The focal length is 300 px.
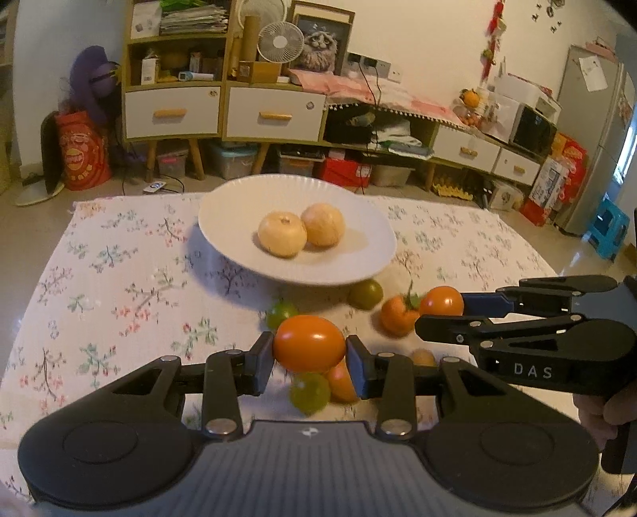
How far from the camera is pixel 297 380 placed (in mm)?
189

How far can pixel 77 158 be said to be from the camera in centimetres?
86.1

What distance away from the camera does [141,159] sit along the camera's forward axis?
3.244 ft

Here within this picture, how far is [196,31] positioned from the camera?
690mm

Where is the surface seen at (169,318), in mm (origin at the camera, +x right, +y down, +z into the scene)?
(-118, 39, 230)

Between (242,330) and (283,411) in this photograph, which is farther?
(242,330)

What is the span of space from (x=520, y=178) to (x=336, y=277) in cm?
184.1

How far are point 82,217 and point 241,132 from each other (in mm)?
830

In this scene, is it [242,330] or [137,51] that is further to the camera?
[137,51]

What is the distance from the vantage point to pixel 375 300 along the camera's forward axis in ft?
0.905

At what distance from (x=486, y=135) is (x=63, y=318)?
1.880 metres

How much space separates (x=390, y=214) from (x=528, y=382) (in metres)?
0.366

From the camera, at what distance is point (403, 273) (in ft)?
1.071

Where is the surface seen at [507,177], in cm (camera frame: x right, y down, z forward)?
(117.3, -55.8, 140.5)

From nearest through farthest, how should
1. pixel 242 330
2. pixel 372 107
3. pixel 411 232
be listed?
pixel 242 330 → pixel 411 232 → pixel 372 107

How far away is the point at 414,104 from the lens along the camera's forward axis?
1093 millimetres

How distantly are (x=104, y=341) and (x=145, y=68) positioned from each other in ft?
3.398

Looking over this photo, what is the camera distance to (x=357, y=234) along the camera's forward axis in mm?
338

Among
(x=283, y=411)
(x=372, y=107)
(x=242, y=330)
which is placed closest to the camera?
(x=283, y=411)

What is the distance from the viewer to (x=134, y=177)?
105.2cm

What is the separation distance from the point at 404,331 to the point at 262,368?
17.5 centimetres

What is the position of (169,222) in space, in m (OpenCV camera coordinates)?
(-0.170, -0.060, 0.328)
